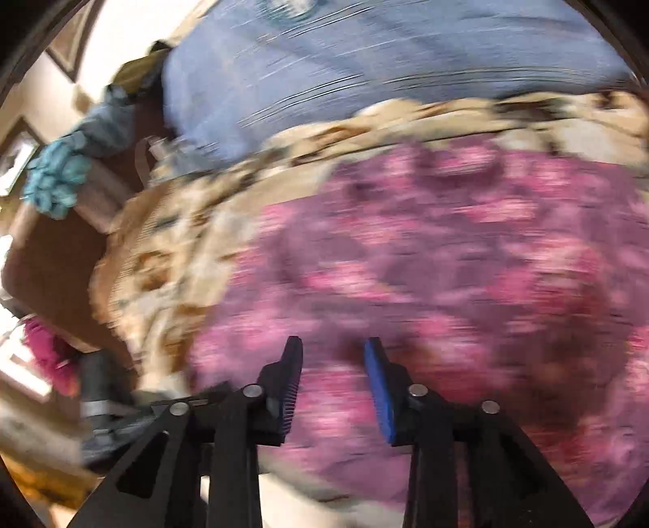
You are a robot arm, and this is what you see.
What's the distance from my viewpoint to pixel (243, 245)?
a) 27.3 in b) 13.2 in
b

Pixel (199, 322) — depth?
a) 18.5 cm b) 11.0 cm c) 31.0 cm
c

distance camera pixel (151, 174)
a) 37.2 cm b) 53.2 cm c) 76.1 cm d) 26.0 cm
b

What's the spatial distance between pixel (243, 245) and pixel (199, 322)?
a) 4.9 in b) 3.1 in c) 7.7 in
a

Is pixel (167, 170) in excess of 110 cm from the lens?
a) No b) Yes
a

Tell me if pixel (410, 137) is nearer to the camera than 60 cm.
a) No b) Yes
b

